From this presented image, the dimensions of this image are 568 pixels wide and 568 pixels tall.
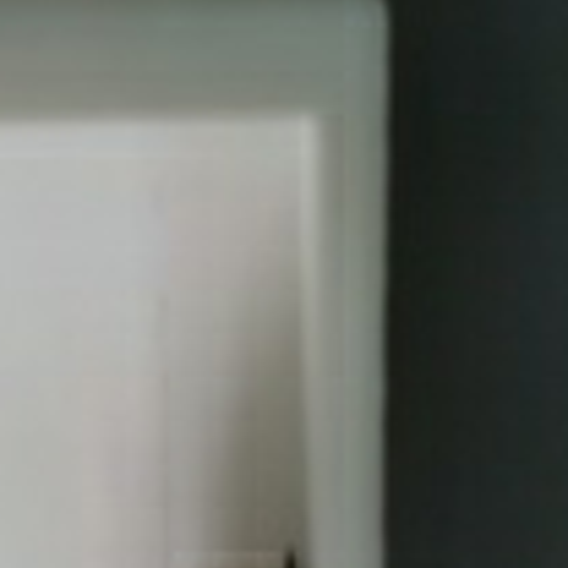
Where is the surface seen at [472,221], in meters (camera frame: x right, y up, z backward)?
(0.041, 0.008, -0.188)

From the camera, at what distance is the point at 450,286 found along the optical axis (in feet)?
0.623

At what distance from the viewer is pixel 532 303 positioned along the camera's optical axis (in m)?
0.191

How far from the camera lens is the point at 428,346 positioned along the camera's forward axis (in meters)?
0.192

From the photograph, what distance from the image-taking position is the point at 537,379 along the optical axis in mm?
194

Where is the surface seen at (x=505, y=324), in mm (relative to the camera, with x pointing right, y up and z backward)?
(49, -5, -192)

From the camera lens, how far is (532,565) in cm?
20.1

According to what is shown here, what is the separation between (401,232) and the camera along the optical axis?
187mm

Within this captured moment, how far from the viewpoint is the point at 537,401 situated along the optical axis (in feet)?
0.640

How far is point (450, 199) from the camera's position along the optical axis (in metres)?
0.186

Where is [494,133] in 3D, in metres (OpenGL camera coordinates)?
(0.045, 0.018, -0.185)

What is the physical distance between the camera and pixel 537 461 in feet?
0.647
